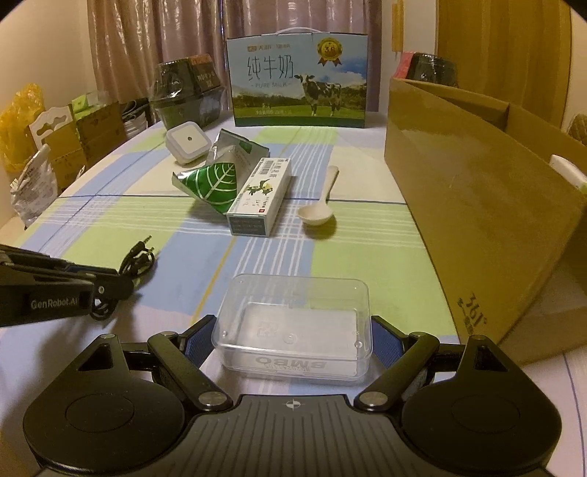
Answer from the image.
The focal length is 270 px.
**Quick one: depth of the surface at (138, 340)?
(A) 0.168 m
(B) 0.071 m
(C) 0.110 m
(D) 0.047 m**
A

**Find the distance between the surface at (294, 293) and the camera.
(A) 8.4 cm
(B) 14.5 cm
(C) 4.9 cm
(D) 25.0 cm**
B

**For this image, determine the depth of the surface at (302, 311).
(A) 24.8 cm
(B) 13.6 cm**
B

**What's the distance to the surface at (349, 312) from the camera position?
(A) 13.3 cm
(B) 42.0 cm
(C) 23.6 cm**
A

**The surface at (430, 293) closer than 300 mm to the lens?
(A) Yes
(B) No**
A

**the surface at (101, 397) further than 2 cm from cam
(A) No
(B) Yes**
B

